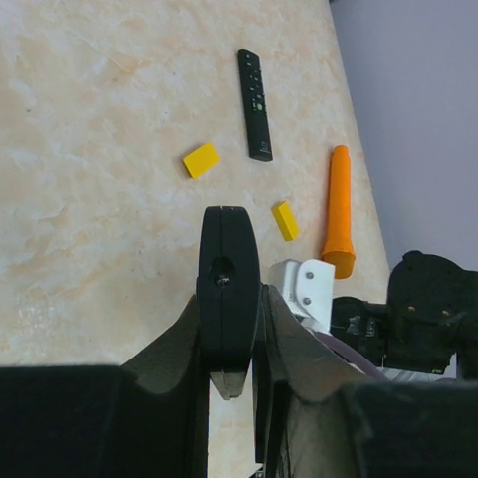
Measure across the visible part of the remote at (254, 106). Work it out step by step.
Physical size ~ 15.6 cm
Edge pixels: (247, 50), (261, 161)
Size in the image = sqrt((261 - 247)**2 + (161 - 50)**2) = 112 px
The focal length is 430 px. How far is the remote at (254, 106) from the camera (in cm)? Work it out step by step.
Distance = focal length * physical size / size in the image = 430 * 15.6 / 112 = 59.9 cm
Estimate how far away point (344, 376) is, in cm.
8.3
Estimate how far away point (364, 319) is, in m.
0.369
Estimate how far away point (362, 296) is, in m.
0.740
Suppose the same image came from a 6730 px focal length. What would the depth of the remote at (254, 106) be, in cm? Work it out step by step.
Distance = focal length * physical size / size in the image = 6730 * 15.6 / 112 = 937.4 cm
